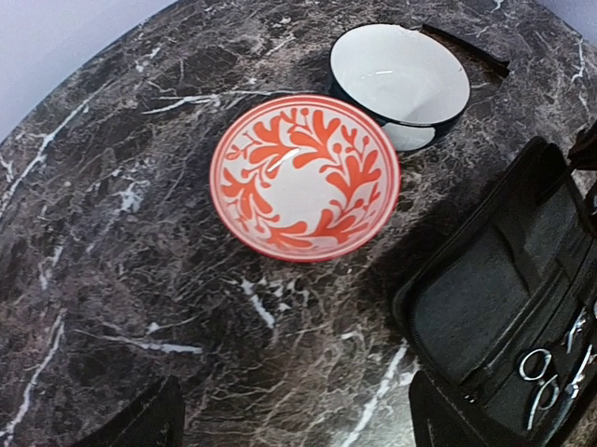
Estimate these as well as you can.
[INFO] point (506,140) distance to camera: 25.6 cm
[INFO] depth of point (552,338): 18.6 cm
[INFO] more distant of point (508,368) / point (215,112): point (215,112)
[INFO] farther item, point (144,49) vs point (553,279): point (144,49)
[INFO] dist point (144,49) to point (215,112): 16.1 cm
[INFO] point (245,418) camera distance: 19.2 cm
